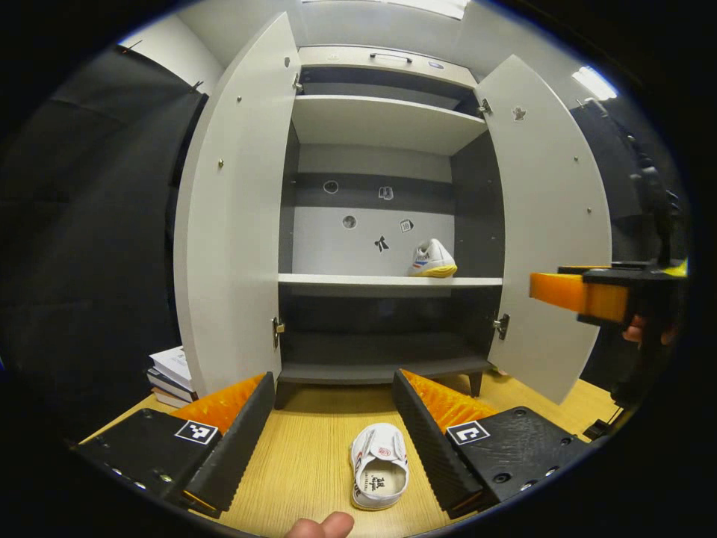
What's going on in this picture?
Black and orange grippers are in front of an open cabinet, with one white shoe on a shelf inside and another on the wooden surface in front.
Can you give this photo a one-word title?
Tidying
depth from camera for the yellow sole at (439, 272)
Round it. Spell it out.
Forty-two centimetres
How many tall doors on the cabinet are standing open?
Two doors
